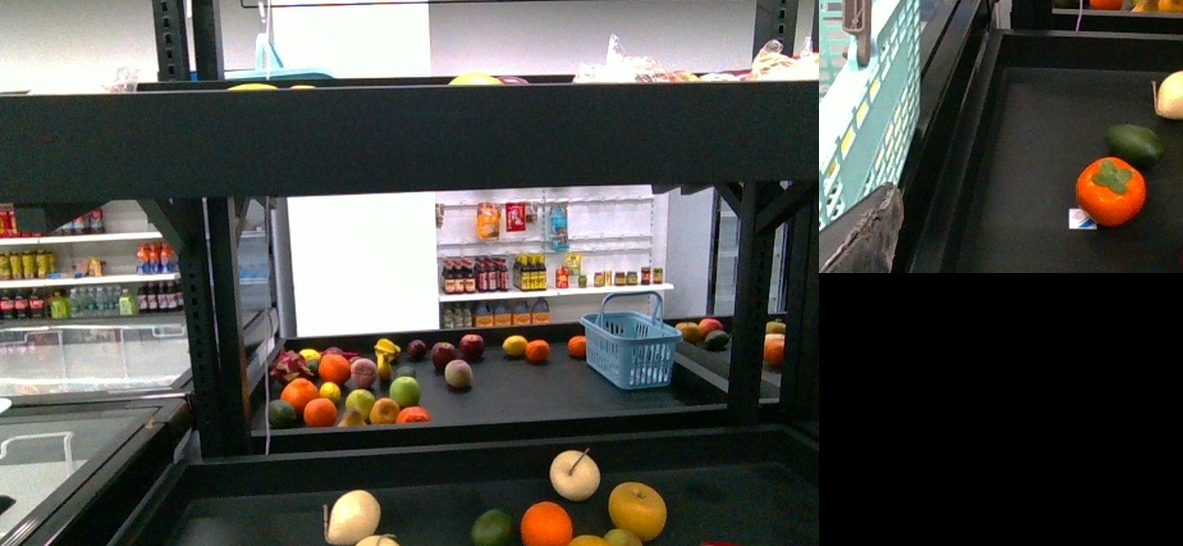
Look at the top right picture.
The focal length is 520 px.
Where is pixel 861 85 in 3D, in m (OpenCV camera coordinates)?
(-0.074, -0.028, 0.286)

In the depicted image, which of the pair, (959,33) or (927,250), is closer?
(927,250)

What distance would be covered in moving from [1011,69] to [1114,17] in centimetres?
23.5

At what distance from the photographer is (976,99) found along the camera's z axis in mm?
782

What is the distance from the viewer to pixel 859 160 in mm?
354

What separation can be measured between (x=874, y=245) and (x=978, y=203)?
61.4cm

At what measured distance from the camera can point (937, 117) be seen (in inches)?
24.24

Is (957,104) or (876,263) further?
(957,104)

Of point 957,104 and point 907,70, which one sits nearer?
point 907,70

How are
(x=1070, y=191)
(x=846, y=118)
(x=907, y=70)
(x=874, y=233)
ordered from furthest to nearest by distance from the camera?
(x=1070, y=191) → (x=907, y=70) → (x=846, y=118) → (x=874, y=233)

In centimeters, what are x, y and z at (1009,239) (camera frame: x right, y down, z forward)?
(1.1, 12.4, 64.9)

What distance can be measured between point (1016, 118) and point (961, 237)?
26.7 cm

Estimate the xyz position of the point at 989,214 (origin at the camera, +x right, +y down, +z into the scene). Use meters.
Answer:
(-0.014, 0.099, 0.683)

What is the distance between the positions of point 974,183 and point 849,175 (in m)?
0.398

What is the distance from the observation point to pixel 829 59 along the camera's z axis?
1.833 feet

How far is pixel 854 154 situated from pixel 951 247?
0.900 feet

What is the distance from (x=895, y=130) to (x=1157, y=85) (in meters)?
0.603

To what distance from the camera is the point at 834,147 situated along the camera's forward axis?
24.8 centimetres

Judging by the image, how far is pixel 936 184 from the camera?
0.615 meters

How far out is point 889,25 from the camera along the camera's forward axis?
1.154 ft

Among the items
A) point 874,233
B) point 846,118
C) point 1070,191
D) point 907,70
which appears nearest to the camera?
point 874,233

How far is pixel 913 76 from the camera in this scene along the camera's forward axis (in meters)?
0.520

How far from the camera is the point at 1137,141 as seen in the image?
2.374ft
